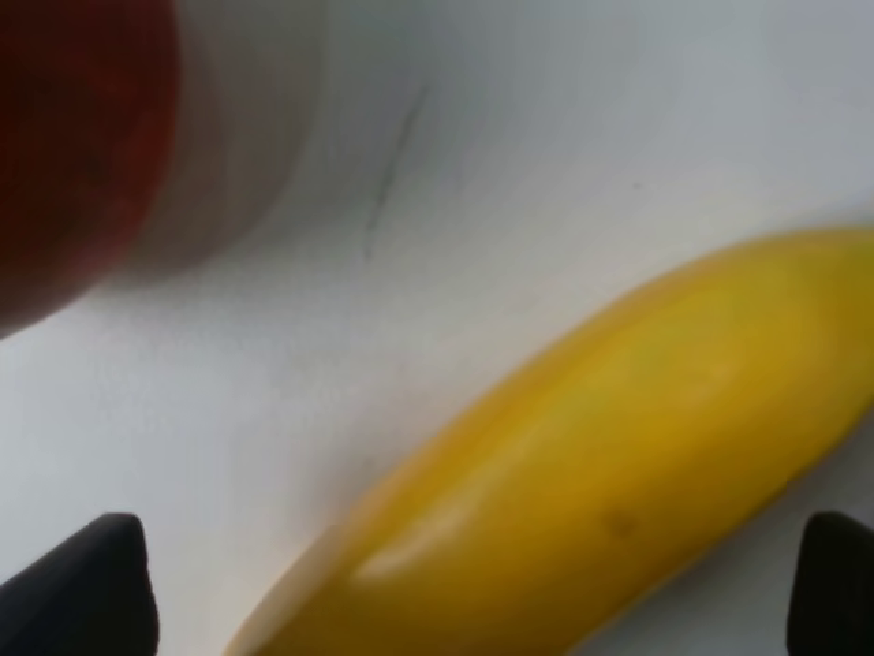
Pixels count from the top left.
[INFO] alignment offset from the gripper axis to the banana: Right: 14 mm, up: 16 mm.
